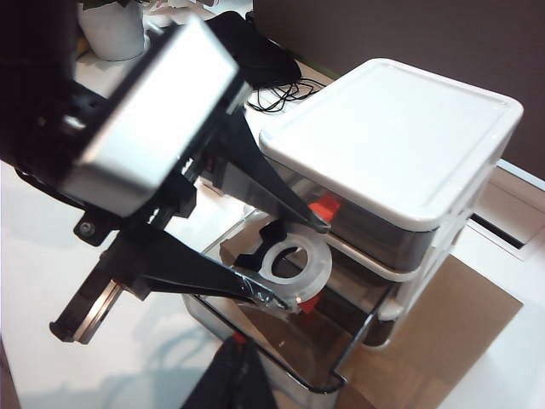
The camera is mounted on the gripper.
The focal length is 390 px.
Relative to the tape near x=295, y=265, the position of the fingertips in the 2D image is lower.
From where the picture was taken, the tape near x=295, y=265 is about 23 cm away.
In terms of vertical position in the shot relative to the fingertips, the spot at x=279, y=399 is further down.
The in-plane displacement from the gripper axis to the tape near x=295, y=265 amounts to 2 cm right and 7 cm down.
